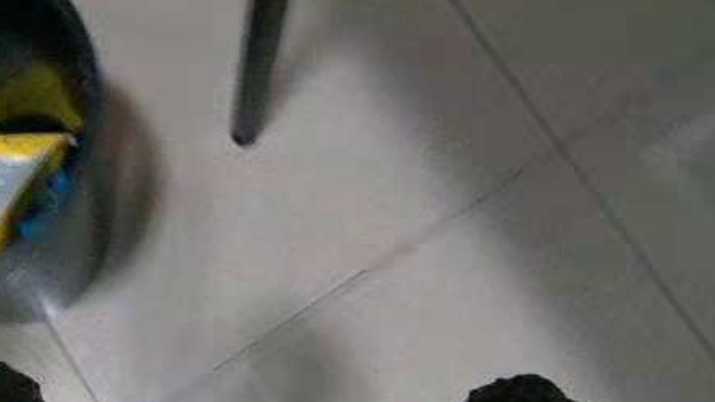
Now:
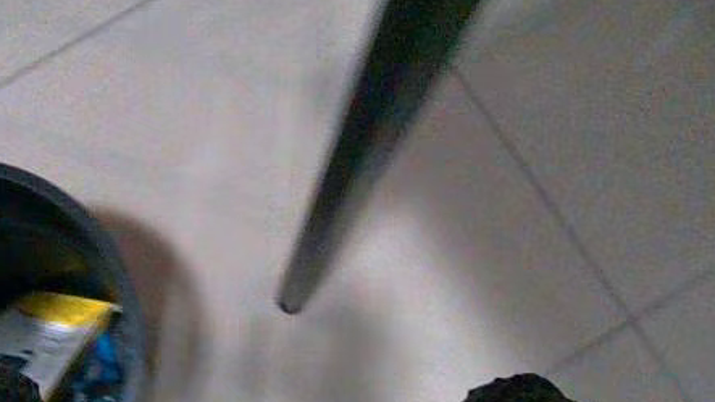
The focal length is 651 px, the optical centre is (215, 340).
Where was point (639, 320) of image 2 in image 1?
[567, 145]
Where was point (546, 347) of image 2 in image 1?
[485, 171]
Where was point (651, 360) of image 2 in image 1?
[582, 180]
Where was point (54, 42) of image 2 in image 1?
out of view
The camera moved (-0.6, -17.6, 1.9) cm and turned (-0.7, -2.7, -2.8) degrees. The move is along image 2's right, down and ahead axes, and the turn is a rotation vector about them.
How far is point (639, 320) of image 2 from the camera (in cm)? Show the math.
Same point in image 1: (567, 145)
Lens distortion: small
Corrected for the turn = (567, 145) rotated by (0.7, 2.7, 2.8) degrees = (619, 150)
Shift in y = 150 - 320 = -170 px
Pixels from centre = 150 - 340 = -190 px
Depth = (focal length · move down - pixels from centre · move ahead) / shift = (651 · (-17.6) - (-190) · 1.9) / (-170) = (-11457.6 - (-361)) / (-170) = -11096.6 / (-170) = 65.3 cm
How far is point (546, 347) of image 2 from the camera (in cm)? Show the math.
Same point in image 1: (485, 171)
Lens distortion: small
Corrected for the turn = (485, 171) rotated by (0.7, 2.7, 2.8) degrees = (531, 173)
Shift in y = 173 - 347 = -174 px
Pixels from centre = 173 - 340 = -167 px
Depth = (focal length · move down - pixels from centre · move ahead) / shift = (651 · (-17.6) - (-167) · 1.9) / (-174) = (-11457.6 - (-317.3)) / (-174) = -11140.3 / (-174) = 64.0 cm
